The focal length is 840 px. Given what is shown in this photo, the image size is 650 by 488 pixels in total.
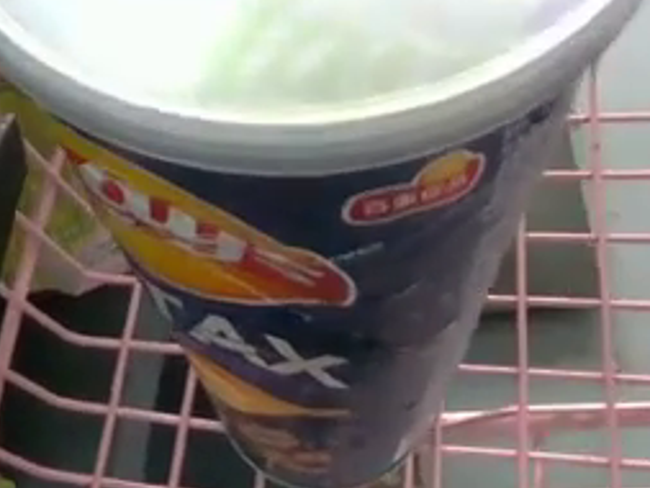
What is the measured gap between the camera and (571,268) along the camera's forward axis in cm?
91.6

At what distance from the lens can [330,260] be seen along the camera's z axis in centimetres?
9.8

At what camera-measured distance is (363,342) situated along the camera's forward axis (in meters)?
0.13

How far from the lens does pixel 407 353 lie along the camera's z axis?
0.14m

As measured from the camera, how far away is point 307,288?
106 millimetres

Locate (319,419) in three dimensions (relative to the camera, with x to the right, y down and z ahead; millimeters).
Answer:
(-1, 34, 168)

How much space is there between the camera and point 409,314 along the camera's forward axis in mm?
124

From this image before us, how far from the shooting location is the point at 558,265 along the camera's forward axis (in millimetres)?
916

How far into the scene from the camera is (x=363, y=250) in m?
0.10

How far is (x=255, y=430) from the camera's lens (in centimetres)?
18.9
